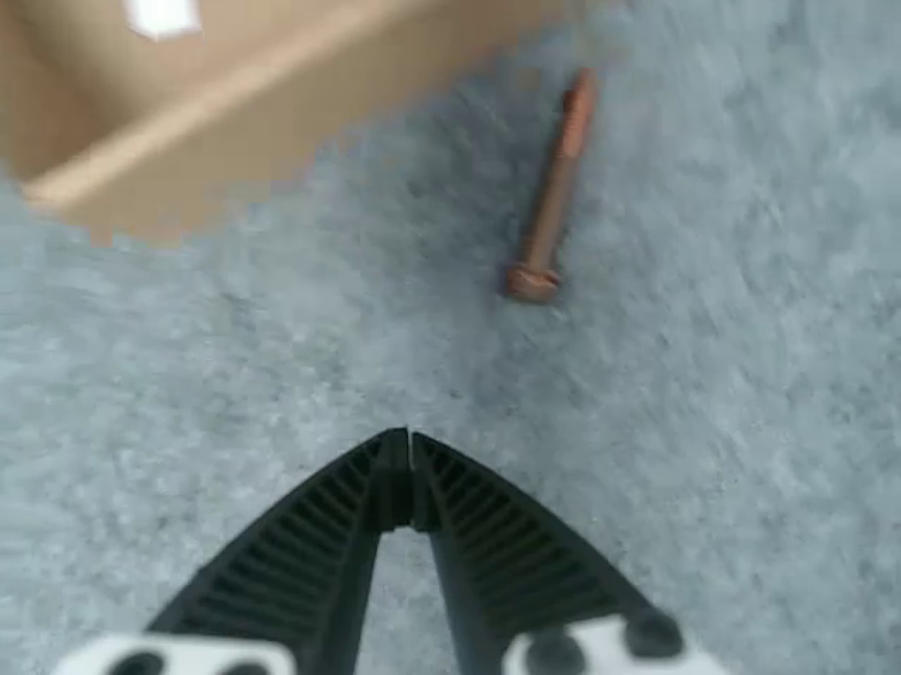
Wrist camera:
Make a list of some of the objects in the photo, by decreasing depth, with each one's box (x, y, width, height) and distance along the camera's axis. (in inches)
1. brown cardboard box: [0, 0, 560, 243], 8.1 in
2. rusty metal bolt: [507, 68, 90, 234], 7.7 in

